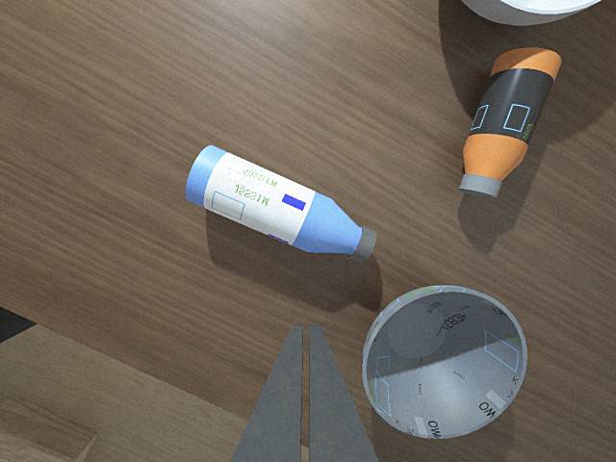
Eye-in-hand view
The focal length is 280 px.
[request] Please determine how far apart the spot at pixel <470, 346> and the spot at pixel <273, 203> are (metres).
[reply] 0.23 meters
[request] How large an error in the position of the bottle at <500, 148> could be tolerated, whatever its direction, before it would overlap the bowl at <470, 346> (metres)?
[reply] 0.08 meters
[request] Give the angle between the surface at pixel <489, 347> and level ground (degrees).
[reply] 58 deg
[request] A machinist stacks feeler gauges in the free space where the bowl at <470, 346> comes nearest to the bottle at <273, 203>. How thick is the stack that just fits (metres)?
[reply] 0.04 meters
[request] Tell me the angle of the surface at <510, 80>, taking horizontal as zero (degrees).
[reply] 47 deg
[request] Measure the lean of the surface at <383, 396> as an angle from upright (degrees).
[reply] 24 deg
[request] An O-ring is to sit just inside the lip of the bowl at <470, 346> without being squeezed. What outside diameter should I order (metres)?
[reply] 0.13 meters
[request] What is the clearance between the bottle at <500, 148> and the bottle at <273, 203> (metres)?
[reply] 0.08 meters
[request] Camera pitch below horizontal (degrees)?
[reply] 81 deg
